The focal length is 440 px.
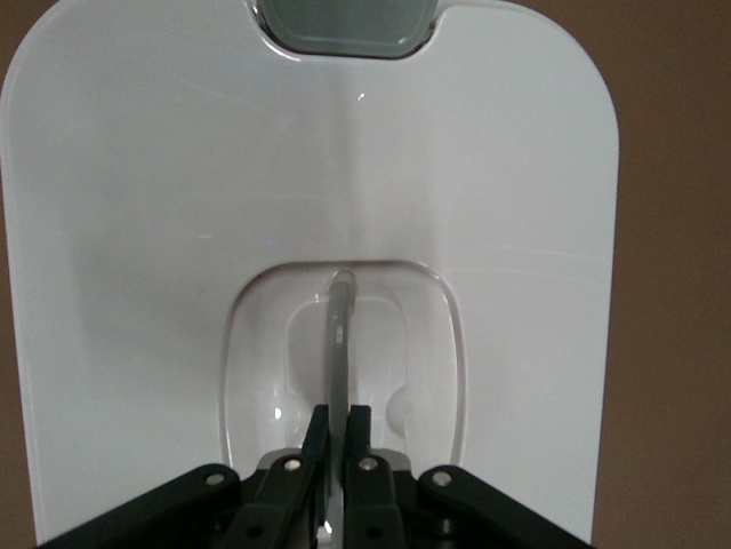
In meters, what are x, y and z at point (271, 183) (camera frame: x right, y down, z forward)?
(-0.041, -0.040, 0.184)

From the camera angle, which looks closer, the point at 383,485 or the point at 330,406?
the point at 383,485

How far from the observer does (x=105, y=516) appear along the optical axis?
9.7 cm

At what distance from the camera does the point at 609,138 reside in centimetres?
19.3

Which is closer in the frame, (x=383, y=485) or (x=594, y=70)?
(x=383, y=485)

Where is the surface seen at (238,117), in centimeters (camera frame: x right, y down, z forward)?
(-5.3, -6.5, 17.8)

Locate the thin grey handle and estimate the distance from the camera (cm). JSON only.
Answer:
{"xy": [339, 343], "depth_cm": 18.2}

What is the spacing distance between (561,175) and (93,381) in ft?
0.707

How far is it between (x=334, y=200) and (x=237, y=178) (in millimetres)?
41

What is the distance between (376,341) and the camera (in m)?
0.198

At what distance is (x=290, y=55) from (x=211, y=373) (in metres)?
0.136

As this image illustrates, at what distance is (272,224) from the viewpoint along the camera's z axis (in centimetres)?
18.7

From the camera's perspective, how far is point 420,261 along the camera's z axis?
0.643 feet

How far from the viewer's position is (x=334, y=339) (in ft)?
0.605

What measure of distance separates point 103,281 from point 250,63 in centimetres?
10.4

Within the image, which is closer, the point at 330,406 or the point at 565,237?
the point at 330,406

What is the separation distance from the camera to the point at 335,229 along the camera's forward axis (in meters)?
0.189

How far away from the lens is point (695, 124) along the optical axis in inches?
13.67
